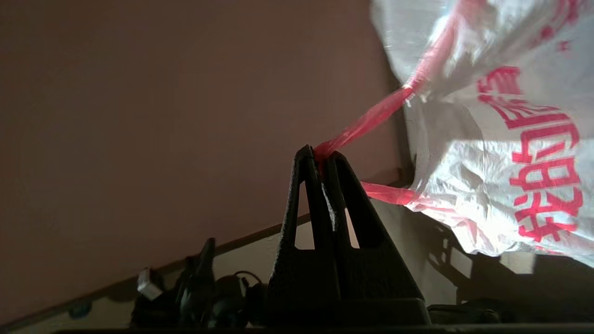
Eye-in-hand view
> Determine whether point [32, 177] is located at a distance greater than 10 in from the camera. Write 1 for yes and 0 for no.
1
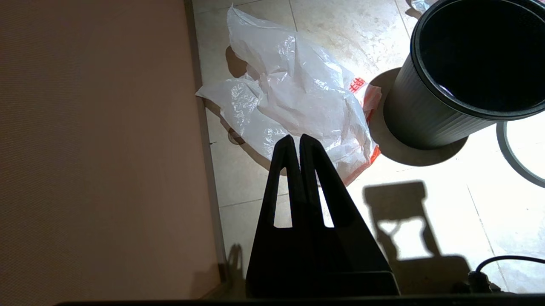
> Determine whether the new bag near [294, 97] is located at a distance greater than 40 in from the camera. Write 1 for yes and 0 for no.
0
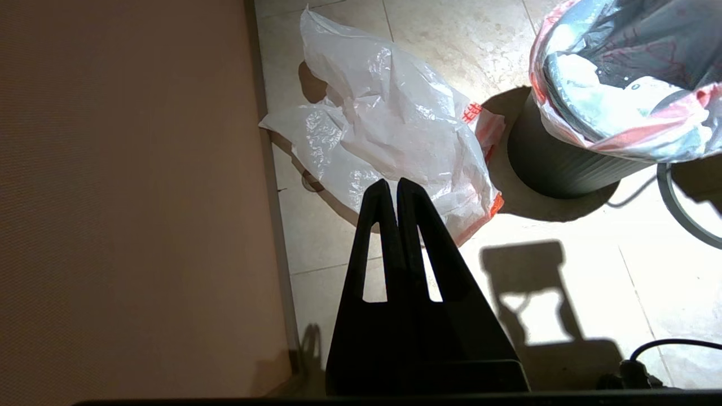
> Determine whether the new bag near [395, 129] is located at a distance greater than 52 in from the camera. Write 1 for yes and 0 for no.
0
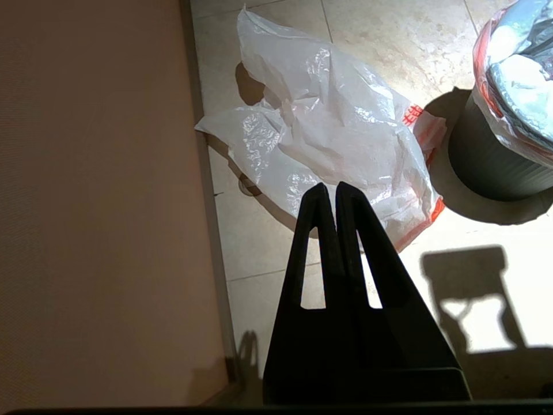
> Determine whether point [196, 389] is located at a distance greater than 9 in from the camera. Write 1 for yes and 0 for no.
1
